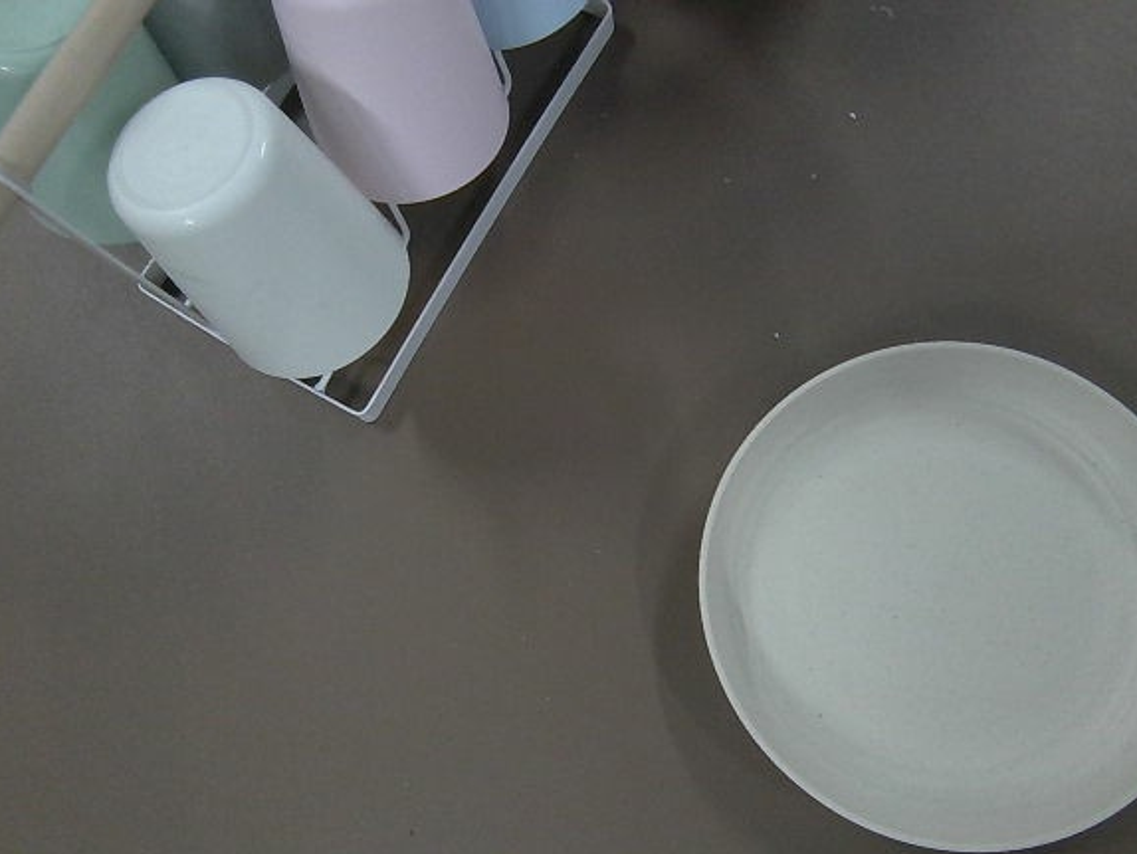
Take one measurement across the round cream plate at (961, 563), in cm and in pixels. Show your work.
Real span ≈ 19.8 cm
Edges: (958, 343), (958, 849)
Apparent span = 849 − 343 = 506 px
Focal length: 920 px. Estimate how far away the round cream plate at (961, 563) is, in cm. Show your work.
Depth = focal length × real span / apparent span = 920 × 19.8 / 506 = 36.0 cm
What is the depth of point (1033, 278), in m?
0.403
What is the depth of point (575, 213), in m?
0.430
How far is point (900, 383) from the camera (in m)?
0.387
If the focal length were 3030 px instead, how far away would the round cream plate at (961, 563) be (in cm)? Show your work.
Depth = focal length × real span / apparent span = 3030 × 19.8 / 506 = 118.6 cm
